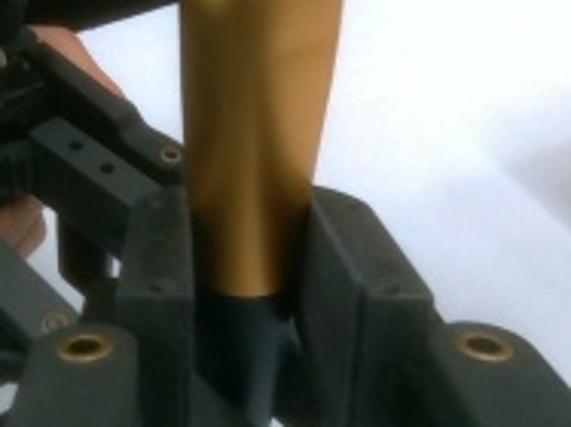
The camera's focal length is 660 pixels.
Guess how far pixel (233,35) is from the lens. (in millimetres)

71 millimetres

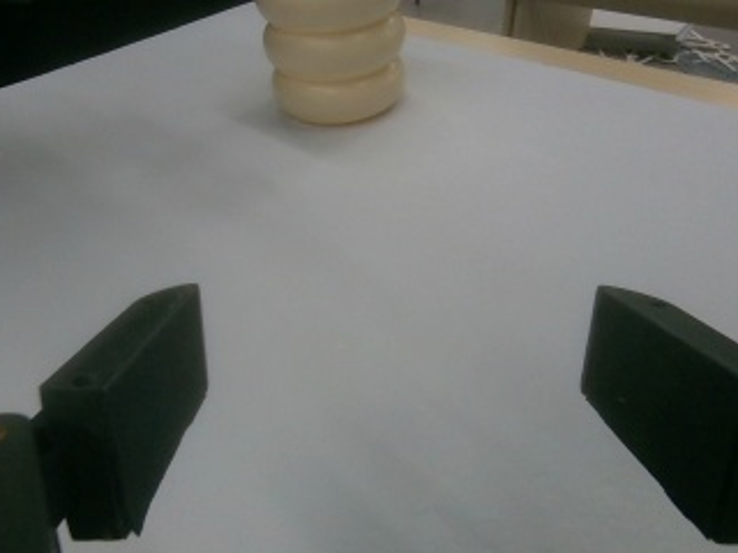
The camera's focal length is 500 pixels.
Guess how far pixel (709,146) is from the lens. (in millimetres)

323 millimetres

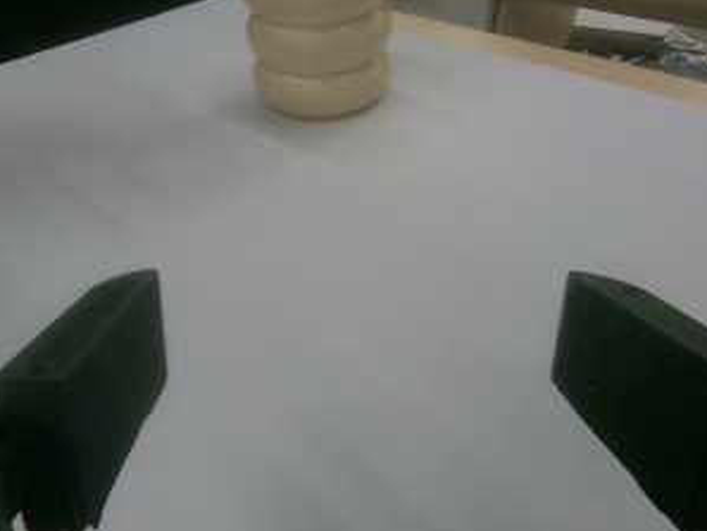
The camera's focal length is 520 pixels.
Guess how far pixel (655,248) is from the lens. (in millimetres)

269 millimetres

